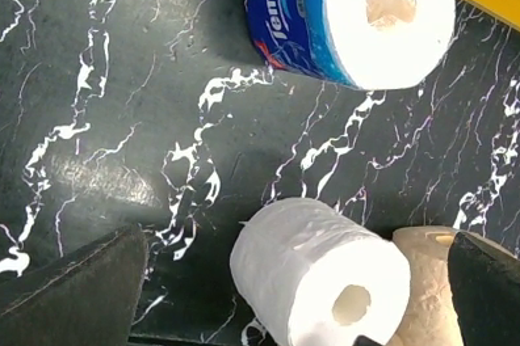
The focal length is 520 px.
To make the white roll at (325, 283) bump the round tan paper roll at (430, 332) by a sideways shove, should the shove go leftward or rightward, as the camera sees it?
Rightward
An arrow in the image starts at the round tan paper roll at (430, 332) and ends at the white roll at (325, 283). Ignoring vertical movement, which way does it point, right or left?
Left
